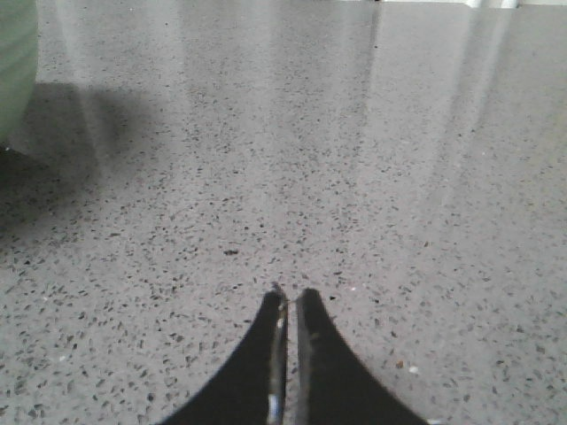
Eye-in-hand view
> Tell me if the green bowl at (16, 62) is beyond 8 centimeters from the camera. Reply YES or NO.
YES
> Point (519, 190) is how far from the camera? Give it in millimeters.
237 millimeters
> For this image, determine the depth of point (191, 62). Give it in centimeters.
38.6 centimeters
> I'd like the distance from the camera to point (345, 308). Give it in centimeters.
16.8 centimeters
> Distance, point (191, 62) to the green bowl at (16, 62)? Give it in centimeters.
20.5 centimeters
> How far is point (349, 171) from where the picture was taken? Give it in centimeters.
24.8 centimeters
